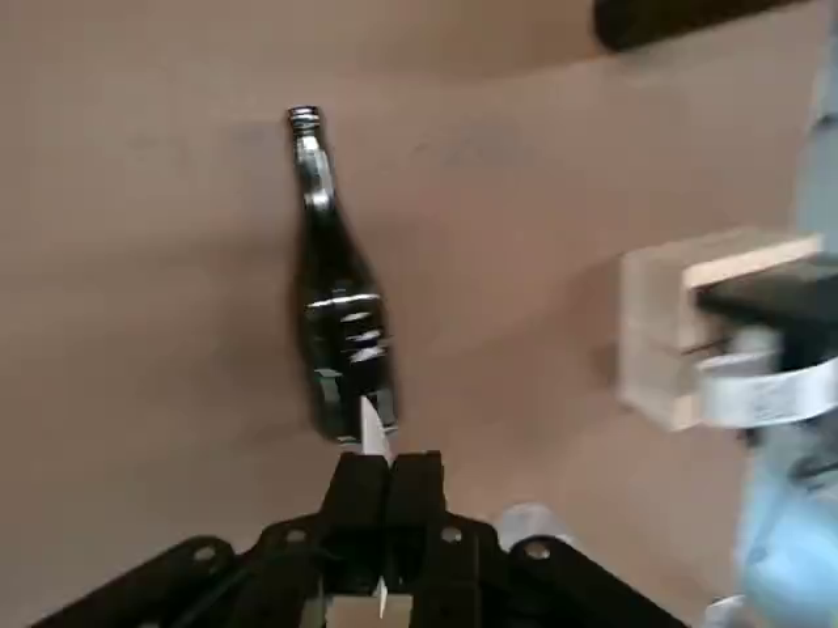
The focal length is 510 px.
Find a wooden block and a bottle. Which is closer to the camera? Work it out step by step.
Wooden block: at (668, 336), depth ~ 57.0 cm
Bottle: at (342, 321), depth ~ 43.1 cm
Comparison: 43.1 < 57.0
Closer: bottle
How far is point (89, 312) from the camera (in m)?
0.433
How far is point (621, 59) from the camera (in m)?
0.540
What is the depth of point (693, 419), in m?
0.589
